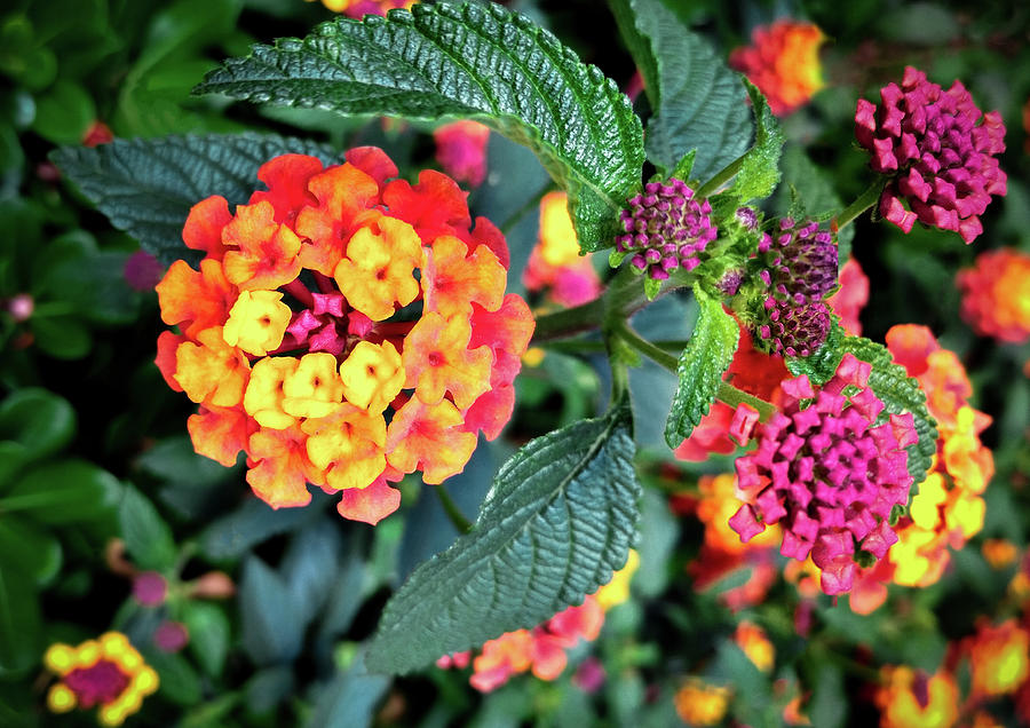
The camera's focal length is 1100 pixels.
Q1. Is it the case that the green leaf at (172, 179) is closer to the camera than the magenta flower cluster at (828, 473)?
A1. nope

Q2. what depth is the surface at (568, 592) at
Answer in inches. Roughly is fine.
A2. approximately 5in

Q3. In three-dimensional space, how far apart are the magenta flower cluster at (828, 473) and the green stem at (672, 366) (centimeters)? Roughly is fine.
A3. approximately 2cm

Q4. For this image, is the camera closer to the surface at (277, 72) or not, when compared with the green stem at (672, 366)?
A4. yep

